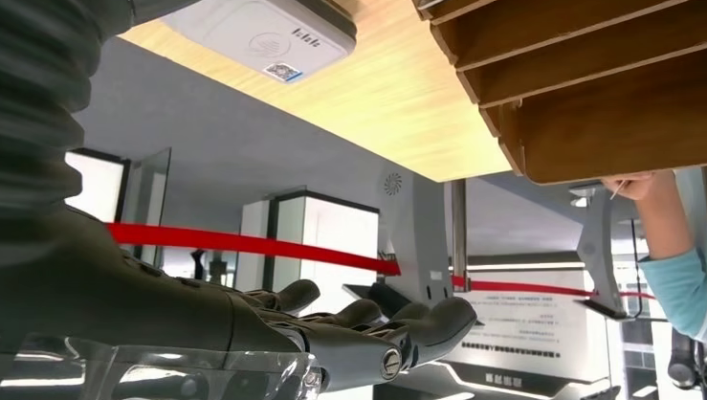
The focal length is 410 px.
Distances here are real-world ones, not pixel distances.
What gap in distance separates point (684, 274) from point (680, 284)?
0.020 m

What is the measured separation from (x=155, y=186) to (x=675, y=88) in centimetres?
336.5

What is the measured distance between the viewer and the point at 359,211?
4.014 metres

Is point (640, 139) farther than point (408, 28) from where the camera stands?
No

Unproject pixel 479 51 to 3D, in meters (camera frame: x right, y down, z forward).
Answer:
(0.056, -0.066, 0.182)

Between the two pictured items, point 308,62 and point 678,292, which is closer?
point 308,62

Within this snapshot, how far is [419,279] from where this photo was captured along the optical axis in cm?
143.6

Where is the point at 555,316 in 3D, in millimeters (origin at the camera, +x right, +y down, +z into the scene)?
(2951, 1700, 5906)

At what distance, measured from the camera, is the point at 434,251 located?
1.522 m

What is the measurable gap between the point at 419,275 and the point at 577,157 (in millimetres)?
1267

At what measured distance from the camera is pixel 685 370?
5.602 feet

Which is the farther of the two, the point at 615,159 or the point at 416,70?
the point at 416,70

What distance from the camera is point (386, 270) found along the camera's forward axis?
1.532m

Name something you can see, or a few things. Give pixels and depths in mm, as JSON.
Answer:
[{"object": "white card reader", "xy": [260, 25], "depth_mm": 283}]

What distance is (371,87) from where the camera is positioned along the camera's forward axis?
409mm

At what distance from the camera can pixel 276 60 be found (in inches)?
12.75

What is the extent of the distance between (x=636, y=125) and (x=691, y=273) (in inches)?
27.20

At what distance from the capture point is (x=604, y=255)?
3079 millimetres
